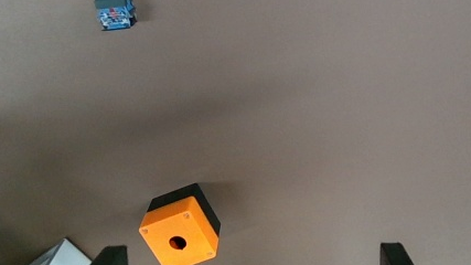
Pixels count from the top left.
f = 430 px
- How wide is the orange box near (181, 225) where the fingers would close on it in m? Roughly is fine.
= 0.09
- Checking: how far is the orange box near (181, 225) from my camera right now in m? Roughly is fine.
= 0.53
